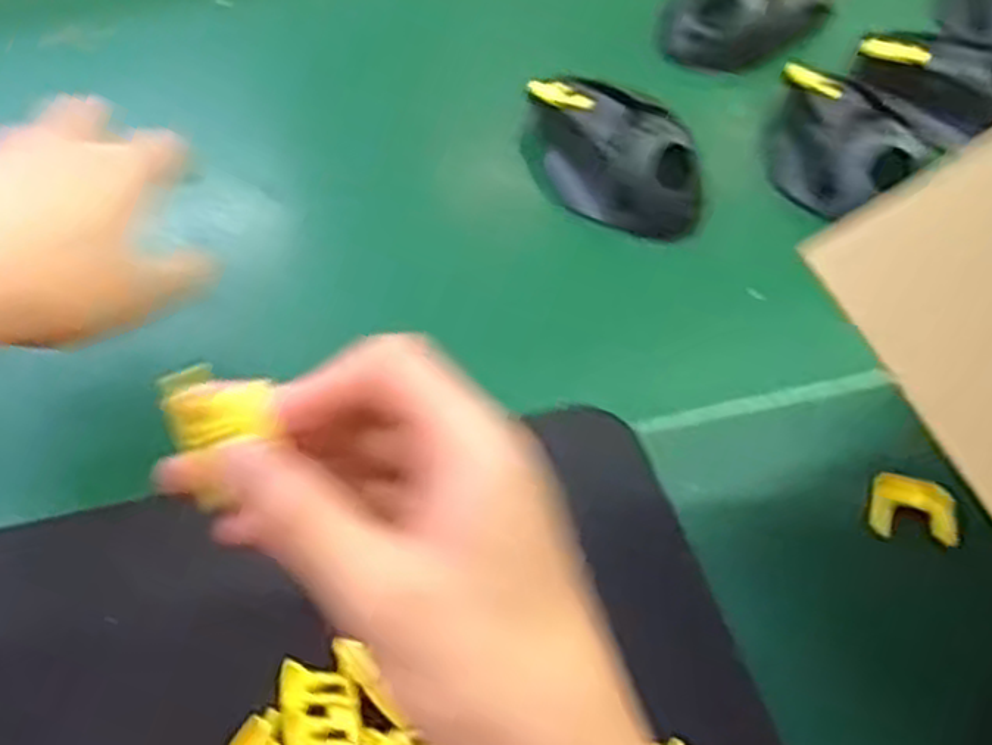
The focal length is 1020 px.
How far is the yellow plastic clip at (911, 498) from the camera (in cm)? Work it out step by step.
Edge pixels: (866, 511), (957, 511)
True span ~ 3.7 cm
Span in pixels = 957 - 866 = 91 px
Depth = focal length * true span / span in pixels = 1020 * 3.7 / 91 = 41.5 cm
